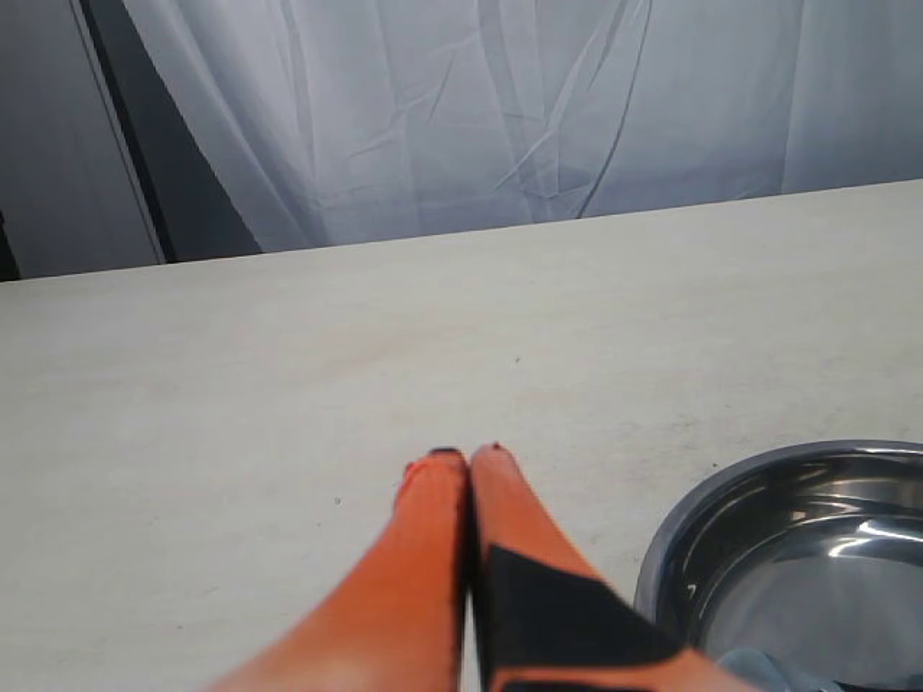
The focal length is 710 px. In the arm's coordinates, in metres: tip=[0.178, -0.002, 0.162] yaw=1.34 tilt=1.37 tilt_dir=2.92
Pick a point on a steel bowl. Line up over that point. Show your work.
Steel bowl: at (679, 547)
Going straight down, the gripper lands: below the image
Error right in the image ≈ 0.087 m
Error up in the image ≈ 0.121 m
Image right, in the arm's axes = (cos(yaw), sin(yaw)) = (cos(1.34), sin(1.34)) = (0.229, 0.973)
Image up, in the arm's axes = (-sin(yaw), cos(yaw)) = (-0.973, 0.229)
Move = error right * image right + error up * image up = 0.087 * (0.229, 0.973) + 0.121 * (-0.973, 0.229) = (-0.098, 0.112) m
Goal = tip + move = (0.178, -0.002) + (-0.098, 0.112) = (0.080, 0.110) m
Distance to move = sqrt((-0.098)^2 + 0.112^2) = 0.149 m
Lined up before the move (within 0.02 m)? 0.149 >= 0.02, so no
